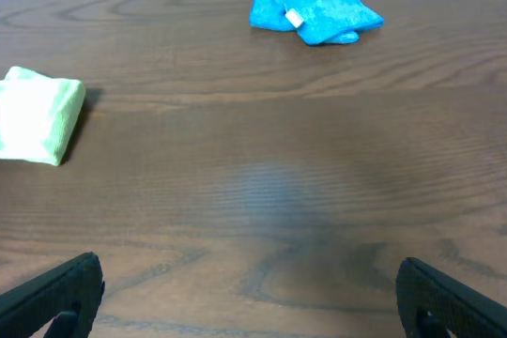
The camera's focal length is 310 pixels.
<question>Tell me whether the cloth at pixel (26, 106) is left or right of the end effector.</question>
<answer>My answer: left.</answer>
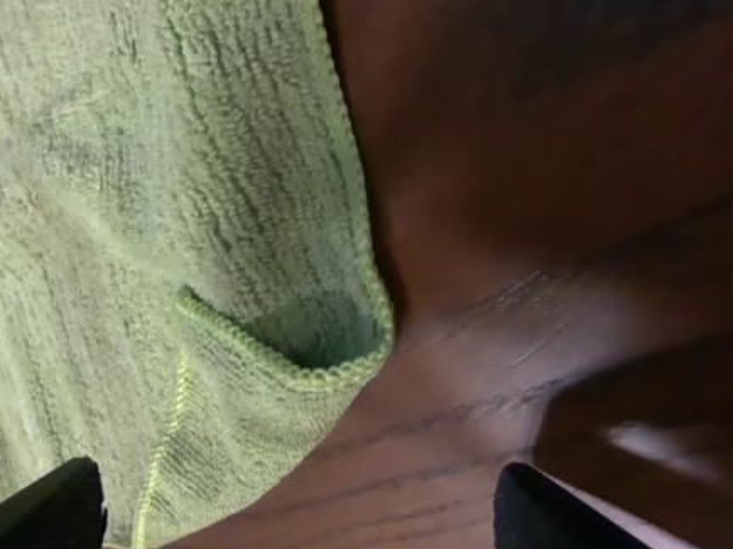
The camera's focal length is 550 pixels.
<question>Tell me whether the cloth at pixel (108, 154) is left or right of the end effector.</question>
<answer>My answer: left.</answer>
